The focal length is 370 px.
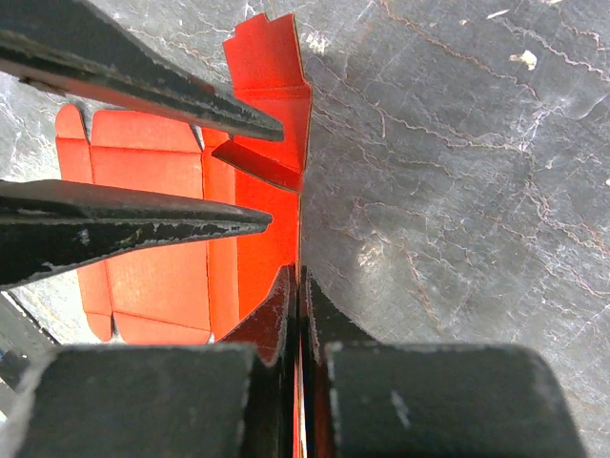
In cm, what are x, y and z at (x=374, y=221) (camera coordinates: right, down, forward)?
(3.7, -0.4, 19.5)

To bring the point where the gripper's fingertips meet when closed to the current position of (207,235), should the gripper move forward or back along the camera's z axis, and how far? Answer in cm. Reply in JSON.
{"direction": "back", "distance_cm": 5.5}

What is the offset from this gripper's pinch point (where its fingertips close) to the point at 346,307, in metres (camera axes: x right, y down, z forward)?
(0.027, 0.026, 0.064)

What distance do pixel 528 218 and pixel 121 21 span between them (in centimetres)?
23.3

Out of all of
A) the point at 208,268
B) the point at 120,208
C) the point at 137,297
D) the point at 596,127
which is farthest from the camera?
the point at 137,297

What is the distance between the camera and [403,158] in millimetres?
182

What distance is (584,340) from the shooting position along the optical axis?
7.18 inches

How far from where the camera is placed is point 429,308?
0.656ft

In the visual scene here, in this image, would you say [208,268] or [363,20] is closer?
[363,20]

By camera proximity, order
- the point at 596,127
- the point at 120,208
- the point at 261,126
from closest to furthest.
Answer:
the point at 120,208
the point at 261,126
the point at 596,127

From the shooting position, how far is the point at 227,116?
8.6cm

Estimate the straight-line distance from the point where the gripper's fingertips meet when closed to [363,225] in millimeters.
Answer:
62

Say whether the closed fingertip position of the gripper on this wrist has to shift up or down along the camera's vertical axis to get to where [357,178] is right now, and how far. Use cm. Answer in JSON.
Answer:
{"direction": "up", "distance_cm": 4.4}

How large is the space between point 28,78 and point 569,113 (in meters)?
0.188

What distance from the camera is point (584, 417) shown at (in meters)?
0.194

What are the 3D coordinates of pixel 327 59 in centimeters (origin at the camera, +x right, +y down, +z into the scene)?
(1.2, -8.1, 17.8)

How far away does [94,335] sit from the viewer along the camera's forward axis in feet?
0.915

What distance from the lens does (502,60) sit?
15.9 centimetres

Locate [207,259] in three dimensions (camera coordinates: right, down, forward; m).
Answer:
(-0.058, 0.018, 0.225)

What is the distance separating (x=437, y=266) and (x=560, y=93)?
3.70 inches

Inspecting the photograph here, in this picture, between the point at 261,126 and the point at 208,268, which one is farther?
the point at 208,268

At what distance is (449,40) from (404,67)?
2.1 centimetres

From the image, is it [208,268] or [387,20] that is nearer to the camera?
[387,20]

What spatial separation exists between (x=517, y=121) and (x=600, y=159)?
1.51 inches

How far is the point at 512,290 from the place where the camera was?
0.185 meters

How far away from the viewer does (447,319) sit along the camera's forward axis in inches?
7.83
